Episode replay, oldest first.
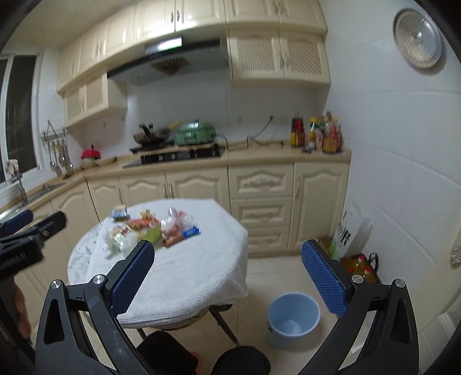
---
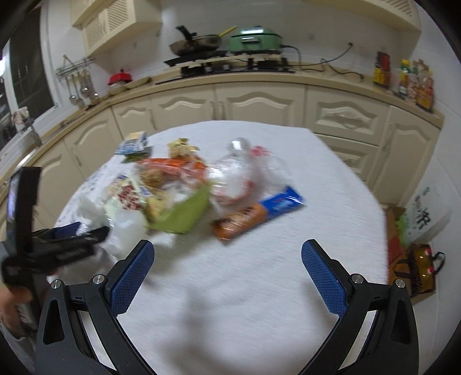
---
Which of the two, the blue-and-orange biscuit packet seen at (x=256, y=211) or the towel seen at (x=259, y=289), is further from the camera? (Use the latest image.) the blue-and-orange biscuit packet
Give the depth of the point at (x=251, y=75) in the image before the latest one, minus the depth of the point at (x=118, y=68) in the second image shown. -21.6 centimeters
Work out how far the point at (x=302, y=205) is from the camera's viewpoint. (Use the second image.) approximately 20.1 centimeters
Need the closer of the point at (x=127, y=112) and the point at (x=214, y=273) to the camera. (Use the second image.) the point at (x=214, y=273)
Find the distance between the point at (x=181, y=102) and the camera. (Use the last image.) approximately 80.9 centimeters
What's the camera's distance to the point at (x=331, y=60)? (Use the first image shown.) approximately 86.1 centimeters
